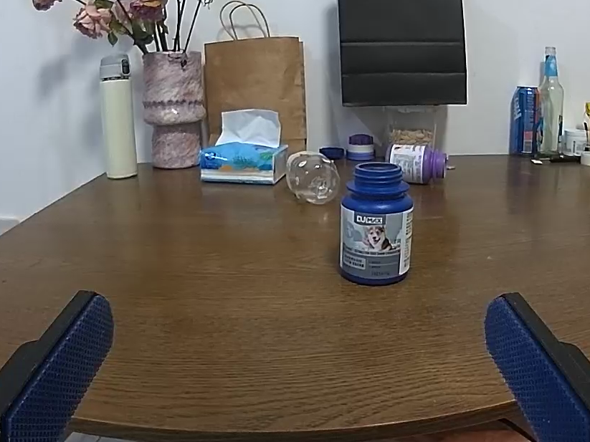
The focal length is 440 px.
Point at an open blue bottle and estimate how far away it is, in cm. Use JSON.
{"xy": [376, 225], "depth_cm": 35.3}
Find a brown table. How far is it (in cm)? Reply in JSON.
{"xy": [193, 320], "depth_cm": 31.2}
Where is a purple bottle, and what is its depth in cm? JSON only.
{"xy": [417, 162], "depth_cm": 68.9}
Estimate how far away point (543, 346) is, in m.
0.08
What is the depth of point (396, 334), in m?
0.29
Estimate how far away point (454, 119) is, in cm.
97.5
